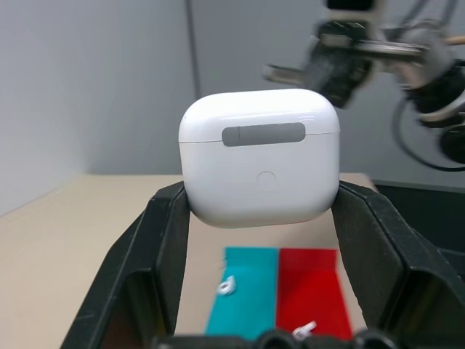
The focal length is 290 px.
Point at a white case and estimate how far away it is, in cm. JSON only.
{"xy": [260, 149], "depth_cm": 8.6}
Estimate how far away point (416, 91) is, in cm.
32.5
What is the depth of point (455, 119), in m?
0.326
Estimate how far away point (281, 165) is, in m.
0.086
